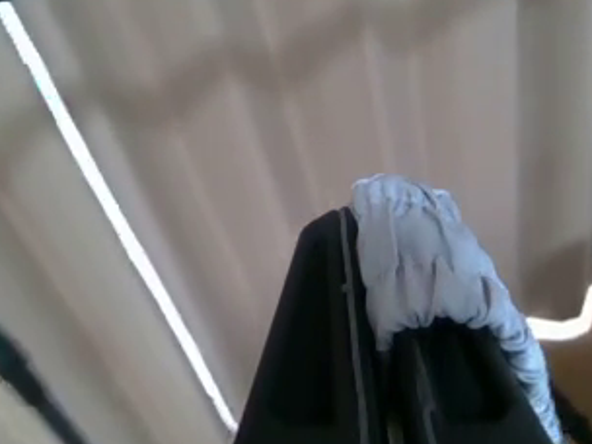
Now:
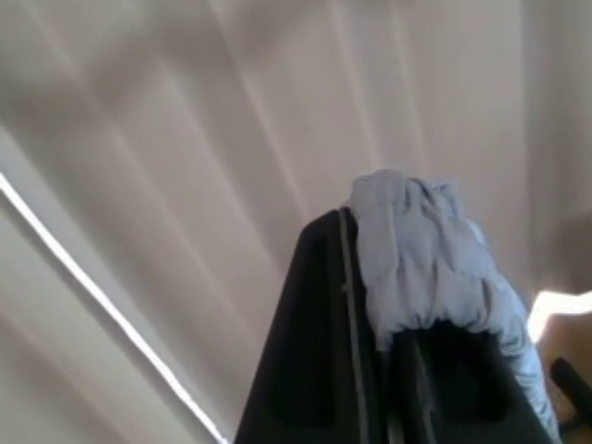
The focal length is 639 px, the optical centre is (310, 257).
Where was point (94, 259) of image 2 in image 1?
[150, 241]
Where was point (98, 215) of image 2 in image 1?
[157, 203]
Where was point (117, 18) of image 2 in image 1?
[195, 38]
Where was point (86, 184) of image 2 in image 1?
[150, 175]
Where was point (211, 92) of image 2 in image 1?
[260, 105]
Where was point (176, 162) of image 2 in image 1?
[225, 163]
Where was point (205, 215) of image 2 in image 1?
[243, 213]
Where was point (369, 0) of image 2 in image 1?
[393, 40]
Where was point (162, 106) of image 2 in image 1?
[221, 113]
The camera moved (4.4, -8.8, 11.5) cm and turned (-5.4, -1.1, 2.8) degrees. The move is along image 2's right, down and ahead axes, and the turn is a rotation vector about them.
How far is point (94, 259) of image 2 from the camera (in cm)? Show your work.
Same point in image 1: (150, 241)
Lens distortion: small
With the camera's turn undone = (150, 241) rotated by (5.4, 1.1, -2.8) degrees = (160, 188)
Shift in y = 188 − 259 = -71 px
Pixels from centre = 188 − 257 = -69 px
Depth = (focal length × move down − pixels from centre × move ahead) ÷ shift = (639 × (-8.8) − (-69) × 11.5) ÷ (-71) = (-5623.2 − (-793.5)) ÷ (-71) = -4829.7 ÷ (-71) = 68.0 cm
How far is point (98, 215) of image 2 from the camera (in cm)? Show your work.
Same point in image 1: (157, 203)
Lens distortion: small
With the camera's turn undone = (157, 203) rotated by (5.4, 1.1, -2.8) degrees = (164, 149)
Shift in x = 164 − 98 = 66 px
Pixels from centre = 164 − 310 = -146 px
Depth = (focal length × move right − pixels from centre × move ahead) ÷ shift = (639 × 4.4 − (-146) × 11.5) ÷ 66 = (2811.6 − (-1679)) ÷ 66 = 4490.6 ÷ 66 = 68.0 cm
